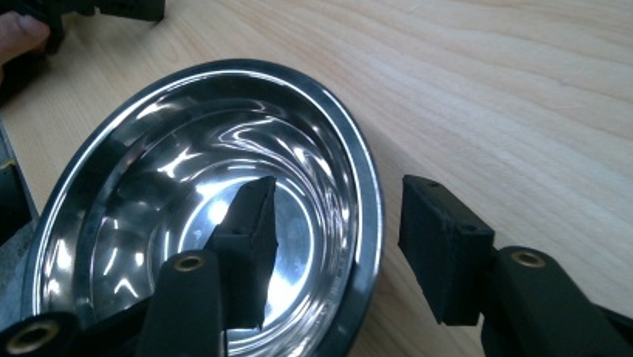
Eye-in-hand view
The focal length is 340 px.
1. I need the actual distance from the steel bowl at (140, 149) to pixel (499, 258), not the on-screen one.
14.9 cm
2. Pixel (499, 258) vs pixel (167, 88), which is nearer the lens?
Pixel (499, 258)
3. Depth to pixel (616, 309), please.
10.9 cm
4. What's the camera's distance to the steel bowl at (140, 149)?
15.3 cm
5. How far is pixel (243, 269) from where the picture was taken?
7.3 cm
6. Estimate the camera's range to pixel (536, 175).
13.0 cm
